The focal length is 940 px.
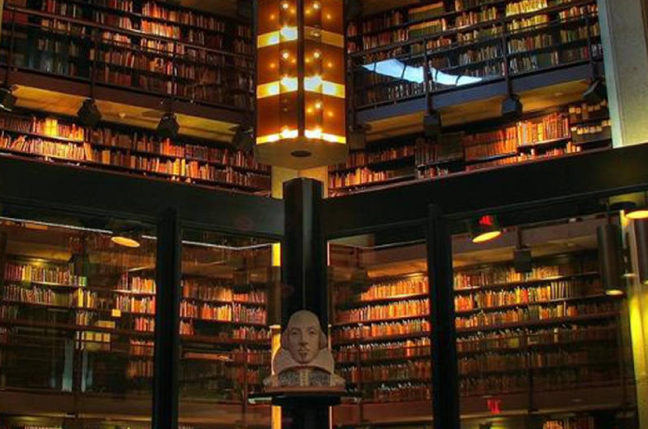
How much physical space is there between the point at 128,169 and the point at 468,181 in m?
7.65

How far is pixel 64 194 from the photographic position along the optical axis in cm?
412

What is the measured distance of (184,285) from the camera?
14.0 feet

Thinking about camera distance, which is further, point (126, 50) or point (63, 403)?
point (126, 50)

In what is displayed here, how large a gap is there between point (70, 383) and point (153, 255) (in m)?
0.67

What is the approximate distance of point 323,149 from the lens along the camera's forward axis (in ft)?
18.3

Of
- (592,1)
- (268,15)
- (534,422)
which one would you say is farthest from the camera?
(592,1)

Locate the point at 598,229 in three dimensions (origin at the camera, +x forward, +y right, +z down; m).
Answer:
(4.14, 1.20, 0.07)

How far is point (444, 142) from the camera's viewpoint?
11.8 m

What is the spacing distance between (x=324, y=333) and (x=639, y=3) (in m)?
7.57

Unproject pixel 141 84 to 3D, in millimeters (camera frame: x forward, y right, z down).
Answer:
(11412, -2232, -1585)

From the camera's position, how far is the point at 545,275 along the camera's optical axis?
4.24 meters

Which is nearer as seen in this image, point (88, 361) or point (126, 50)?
point (88, 361)

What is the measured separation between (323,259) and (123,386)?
3.58 feet

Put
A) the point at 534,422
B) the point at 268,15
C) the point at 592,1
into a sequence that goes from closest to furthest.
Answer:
the point at 534,422 < the point at 268,15 < the point at 592,1

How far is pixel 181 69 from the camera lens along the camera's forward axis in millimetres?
11842

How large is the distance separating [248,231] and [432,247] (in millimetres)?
867

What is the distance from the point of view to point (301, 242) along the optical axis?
4441mm

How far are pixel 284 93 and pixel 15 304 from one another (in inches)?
83.6

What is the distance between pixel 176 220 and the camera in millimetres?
4279

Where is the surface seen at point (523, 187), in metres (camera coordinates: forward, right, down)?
(4.17, 0.88, -0.12)

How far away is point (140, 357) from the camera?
415 cm

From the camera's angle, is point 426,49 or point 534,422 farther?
point 426,49
